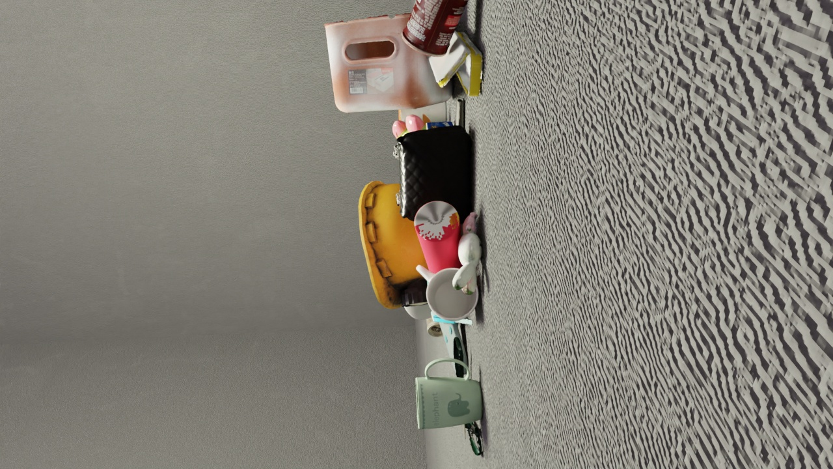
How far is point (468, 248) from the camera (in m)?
0.870
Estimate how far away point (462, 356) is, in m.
1.057
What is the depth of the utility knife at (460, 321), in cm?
111.9
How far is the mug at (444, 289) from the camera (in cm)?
96.7
